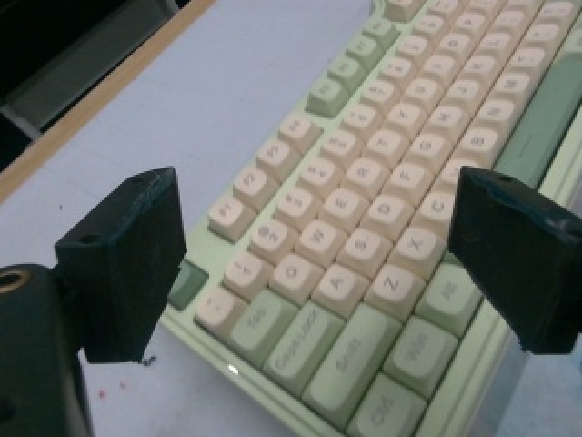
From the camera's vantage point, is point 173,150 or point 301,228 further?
point 173,150

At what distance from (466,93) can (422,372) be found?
13.1 cm

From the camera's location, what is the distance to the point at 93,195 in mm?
299

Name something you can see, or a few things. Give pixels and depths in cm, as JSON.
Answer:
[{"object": "board", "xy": [384, 246], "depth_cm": 15.7}]

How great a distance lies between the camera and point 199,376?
184 millimetres

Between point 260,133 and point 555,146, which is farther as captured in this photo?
point 260,133

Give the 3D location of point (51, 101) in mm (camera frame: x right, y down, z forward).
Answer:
(-876, -430, 1453)

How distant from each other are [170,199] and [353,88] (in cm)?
14.7

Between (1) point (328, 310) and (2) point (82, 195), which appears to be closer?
(1) point (328, 310)

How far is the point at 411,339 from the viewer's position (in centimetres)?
13.2

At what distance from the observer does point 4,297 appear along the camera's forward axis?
68 millimetres

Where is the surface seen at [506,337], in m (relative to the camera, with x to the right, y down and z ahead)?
(0.076, 0.042, 0.137)

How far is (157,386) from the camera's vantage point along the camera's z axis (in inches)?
7.40

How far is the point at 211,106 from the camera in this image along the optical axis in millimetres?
313

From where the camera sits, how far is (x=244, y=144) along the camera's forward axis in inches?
10.67

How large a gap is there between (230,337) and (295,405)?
3.5 cm

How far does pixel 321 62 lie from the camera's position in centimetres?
29.7

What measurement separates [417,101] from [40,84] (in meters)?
1.604
